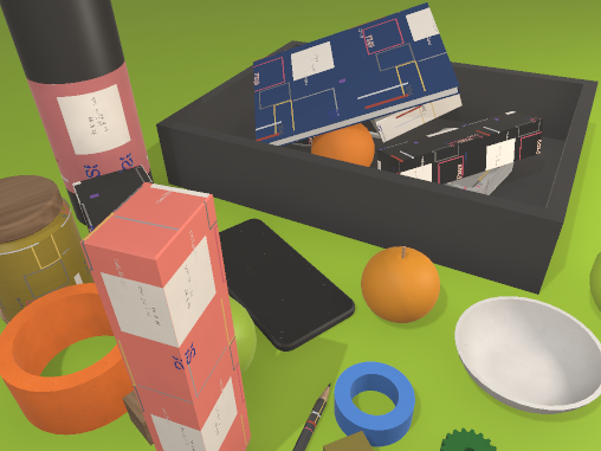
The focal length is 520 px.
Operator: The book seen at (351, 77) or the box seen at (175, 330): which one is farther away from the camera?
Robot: The book.
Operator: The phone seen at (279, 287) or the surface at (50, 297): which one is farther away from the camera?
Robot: The phone seen at (279, 287).
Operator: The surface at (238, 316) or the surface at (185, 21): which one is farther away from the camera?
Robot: The surface at (185, 21).
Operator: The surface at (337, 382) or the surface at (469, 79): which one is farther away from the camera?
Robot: The surface at (469, 79).
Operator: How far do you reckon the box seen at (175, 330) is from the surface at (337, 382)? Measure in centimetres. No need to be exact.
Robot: ~17cm.
